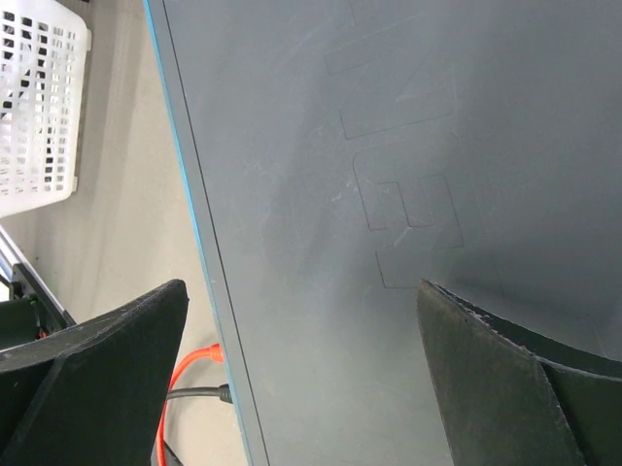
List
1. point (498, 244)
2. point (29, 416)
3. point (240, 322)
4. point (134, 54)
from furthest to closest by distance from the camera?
1. point (134, 54)
2. point (240, 322)
3. point (498, 244)
4. point (29, 416)

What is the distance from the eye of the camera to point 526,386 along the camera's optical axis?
0.246ft

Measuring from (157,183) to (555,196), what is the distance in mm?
304

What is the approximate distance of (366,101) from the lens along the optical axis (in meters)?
0.167

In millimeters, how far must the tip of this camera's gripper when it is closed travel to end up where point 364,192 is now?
54

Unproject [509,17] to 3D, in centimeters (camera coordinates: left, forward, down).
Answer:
(-7.0, 13.3, -7.7)

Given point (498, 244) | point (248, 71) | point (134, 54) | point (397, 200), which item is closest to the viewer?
point (498, 244)

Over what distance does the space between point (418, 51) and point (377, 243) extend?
0.265 ft

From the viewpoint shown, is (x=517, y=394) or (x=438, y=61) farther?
(x=438, y=61)

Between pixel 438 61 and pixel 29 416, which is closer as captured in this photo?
pixel 29 416

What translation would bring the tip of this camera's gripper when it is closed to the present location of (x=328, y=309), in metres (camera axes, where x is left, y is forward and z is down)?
(-0.013, 0.040, 0.016)

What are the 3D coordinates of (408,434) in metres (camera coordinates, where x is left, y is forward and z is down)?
(-0.044, 0.170, 0.089)

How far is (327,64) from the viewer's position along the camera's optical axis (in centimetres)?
17.8

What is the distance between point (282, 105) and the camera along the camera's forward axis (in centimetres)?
19.5

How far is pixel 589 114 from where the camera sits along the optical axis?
0.122 metres

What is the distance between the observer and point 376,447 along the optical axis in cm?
17.9

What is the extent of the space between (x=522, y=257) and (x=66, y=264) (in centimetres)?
50.5

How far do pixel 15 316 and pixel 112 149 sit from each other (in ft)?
0.920

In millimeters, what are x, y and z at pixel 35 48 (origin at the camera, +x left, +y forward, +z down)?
(234, 321, -160)

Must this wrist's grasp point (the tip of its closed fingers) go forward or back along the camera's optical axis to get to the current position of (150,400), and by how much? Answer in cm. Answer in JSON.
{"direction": "back", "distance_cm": 3.6}

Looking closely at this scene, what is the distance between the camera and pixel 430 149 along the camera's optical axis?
0.503 feet

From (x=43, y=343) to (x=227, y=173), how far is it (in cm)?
15.1

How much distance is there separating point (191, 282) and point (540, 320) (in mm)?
260

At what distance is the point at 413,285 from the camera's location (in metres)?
0.163

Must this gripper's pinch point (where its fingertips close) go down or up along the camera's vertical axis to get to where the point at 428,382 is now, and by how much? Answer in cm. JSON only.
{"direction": "down", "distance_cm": 4.2}

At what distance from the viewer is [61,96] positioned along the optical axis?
355 millimetres

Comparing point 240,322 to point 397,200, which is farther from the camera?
point 240,322
